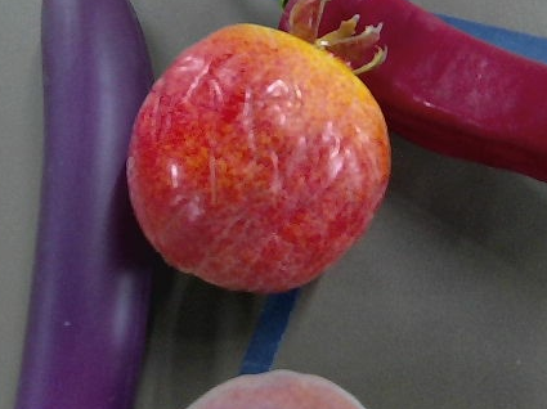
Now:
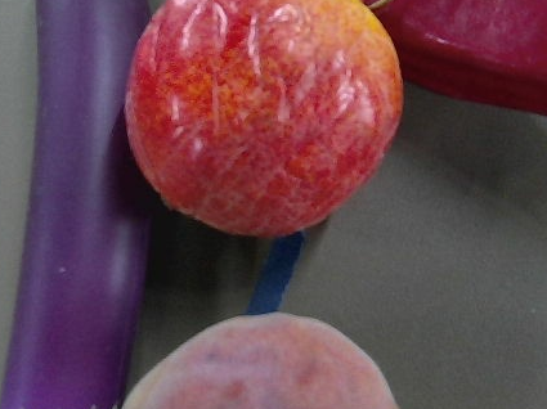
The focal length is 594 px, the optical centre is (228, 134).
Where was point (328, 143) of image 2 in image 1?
[319, 210]
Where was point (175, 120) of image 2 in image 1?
[174, 189]
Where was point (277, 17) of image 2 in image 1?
[270, 93]
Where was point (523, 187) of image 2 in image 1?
[508, 240]
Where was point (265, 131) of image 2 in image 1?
[259, 202]
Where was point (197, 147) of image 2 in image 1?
[195, 215]
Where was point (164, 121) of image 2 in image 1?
[164, 190]
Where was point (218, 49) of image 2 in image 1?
[214, 123]
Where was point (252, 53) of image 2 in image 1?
[247, 127]
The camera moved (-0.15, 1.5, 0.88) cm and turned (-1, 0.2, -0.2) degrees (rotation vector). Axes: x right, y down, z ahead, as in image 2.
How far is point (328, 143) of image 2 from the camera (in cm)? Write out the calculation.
Match in image 1: (319, 210)
Lens distortion: small
Without the rotation = (319, 210) rotated by (1, -0.2, 0.2) degrees = (316, 200)
Shift in y = 200 - 143 = 57 px
Pixels from centre = 200 - 134 = 66 px
Depth = (focal length * move down - pixels from centre * move ahead) / shift = (594 * 1.5 - 66 * 0.88) / 57 = (891 - 58.08) / 57 = 832.92 / 57 = 14.6 cm
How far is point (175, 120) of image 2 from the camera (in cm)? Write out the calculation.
Match in image 1: (174, 189)
Lens distortion: small
Without the rotation = (174, 189) rotated by (1, -0.2, 0.2) degrees = (172, 178)
Shift in y = 178 - 120 = 58 px
Pixels from centre = 178 - 134 = 44 px
Depth = (focal length * move down - pixels from centre * move ahead) / shift = (594 * 1.5 - 44 * 0.88) / 58 = (891 - 38.72) / 58 = 852.28 / 58 = 14.7 cm
